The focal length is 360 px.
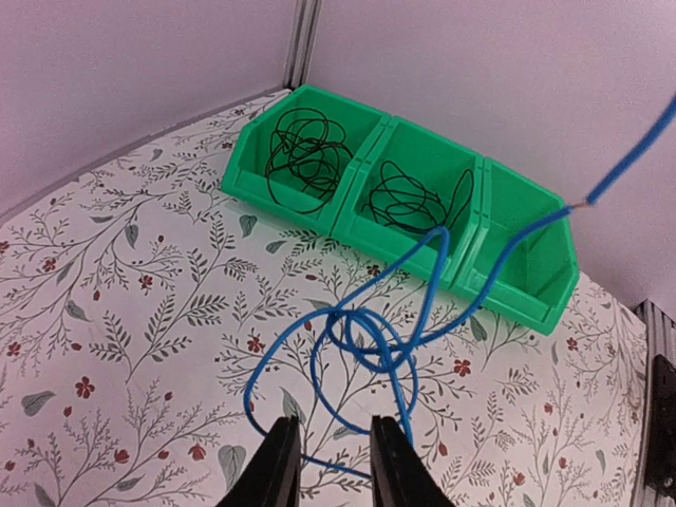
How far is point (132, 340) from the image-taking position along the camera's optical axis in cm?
24.9

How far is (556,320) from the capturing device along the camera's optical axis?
30.4cm

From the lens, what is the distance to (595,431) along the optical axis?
10.64 inches

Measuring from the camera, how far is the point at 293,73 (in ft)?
1.981

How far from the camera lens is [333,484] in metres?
0.214

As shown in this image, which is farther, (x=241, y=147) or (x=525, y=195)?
(x=525, y=195)

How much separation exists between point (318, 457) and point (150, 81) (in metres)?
0.464

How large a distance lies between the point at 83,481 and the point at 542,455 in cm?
36.8

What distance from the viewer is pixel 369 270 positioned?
34.9cm

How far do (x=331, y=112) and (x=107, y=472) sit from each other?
43.0 centimetres

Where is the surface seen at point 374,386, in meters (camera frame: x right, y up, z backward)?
(0.032, -0.110, -0.272)

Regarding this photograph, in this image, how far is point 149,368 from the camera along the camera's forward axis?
9.40 inches

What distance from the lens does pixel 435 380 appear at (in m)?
0.285

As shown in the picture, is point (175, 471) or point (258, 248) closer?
point (175, 471)

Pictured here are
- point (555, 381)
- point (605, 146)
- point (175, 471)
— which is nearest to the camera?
point (175, 471)

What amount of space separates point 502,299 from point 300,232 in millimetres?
209

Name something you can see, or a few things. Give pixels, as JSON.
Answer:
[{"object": "blue cable", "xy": [386, 337]}]

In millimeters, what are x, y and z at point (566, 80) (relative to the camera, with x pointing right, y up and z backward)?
(302, 219, -368)
